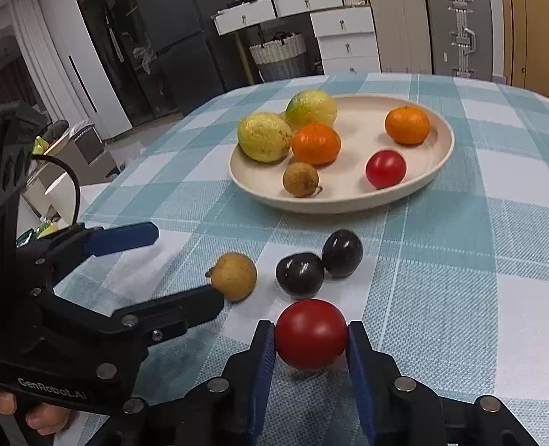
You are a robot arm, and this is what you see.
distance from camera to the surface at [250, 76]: 2064 mm
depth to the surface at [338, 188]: 237 mm
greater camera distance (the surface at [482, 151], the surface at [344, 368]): the surface at [482, 151]
